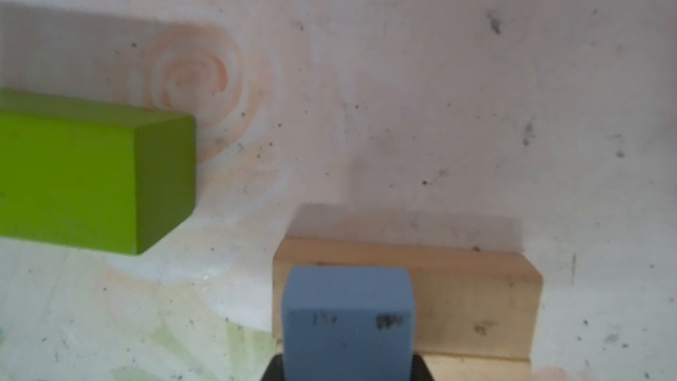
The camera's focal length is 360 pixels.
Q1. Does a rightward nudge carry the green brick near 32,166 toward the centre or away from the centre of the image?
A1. Toward the centre

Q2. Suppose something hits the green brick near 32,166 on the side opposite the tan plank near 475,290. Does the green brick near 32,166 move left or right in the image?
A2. Right

